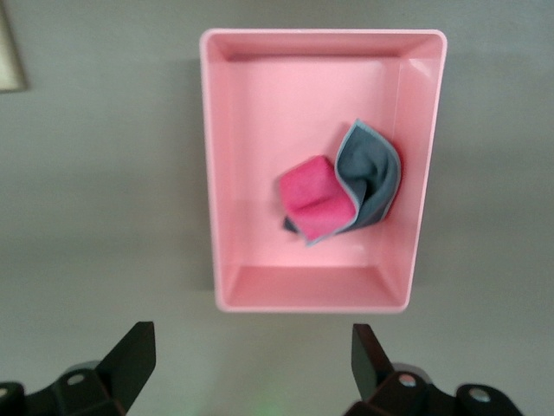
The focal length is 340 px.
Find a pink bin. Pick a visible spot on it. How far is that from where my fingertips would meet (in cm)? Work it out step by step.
Where the fingertips would meet: at (257, 331), depth ≈ 16.4 cm
Pink bin: at (243, 260), depth ≈ 51.1 cm
Ahead = object depth - fingertip depth = 51.1 - 16.4 = 34.7 cm
Right of the fingertips ≈ -4.3 cm
Down from the fingertips ≈ 1.8 cm
Straight-line distance = sqrt(ahead^2 + right^2 + down^2) = sqrt(34.7^2 + (-4.3)^2 + 1.8^2) = 35.0 cm
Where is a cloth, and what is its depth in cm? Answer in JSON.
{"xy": [341, 191], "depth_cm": 45.4}
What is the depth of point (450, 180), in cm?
46.9
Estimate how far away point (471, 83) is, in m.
0.427
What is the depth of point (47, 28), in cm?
41.2
